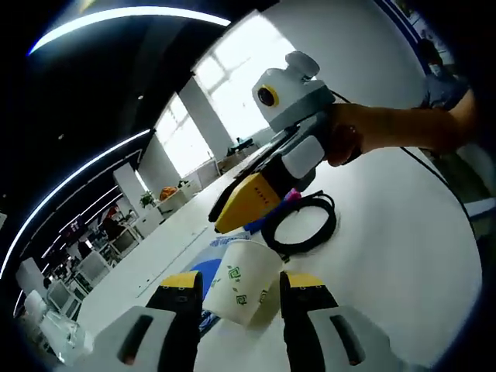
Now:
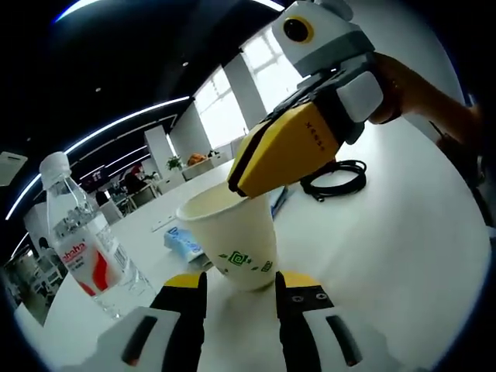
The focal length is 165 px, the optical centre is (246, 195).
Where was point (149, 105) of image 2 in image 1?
[113, 143]
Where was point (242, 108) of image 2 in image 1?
[203, 132]
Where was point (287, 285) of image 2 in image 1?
on the gripper
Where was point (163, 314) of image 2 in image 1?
on the gripper
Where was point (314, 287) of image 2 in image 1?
on the gripper
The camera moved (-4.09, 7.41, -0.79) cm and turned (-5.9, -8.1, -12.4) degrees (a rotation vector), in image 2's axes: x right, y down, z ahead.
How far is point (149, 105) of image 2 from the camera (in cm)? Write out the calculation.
In image 1: (113, 143)
Lens distortion: too large to triangulate
Estimated depth ≈ 348.9 cm
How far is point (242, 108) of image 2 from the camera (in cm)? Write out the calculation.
In image 1: (203, 132)
Lens distortion: too large to triangulate
Estimated depth ≈ 329.5 cm
